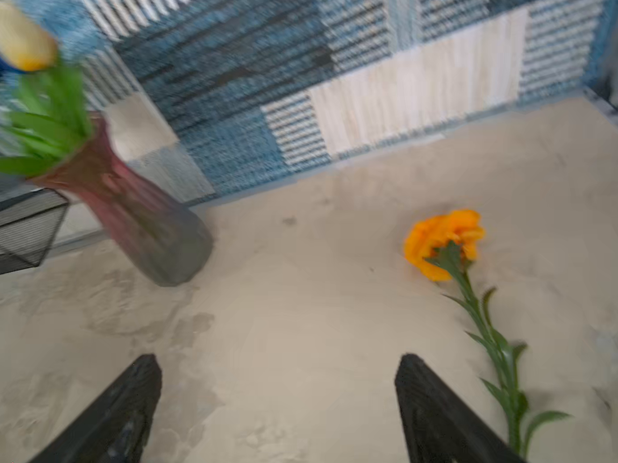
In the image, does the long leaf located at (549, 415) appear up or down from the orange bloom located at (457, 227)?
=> Down.
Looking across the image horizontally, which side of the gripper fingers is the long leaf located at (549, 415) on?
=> Right.
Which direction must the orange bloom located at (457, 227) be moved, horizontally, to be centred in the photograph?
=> Left.
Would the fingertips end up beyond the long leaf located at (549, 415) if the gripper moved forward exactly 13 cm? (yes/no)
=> Yes.
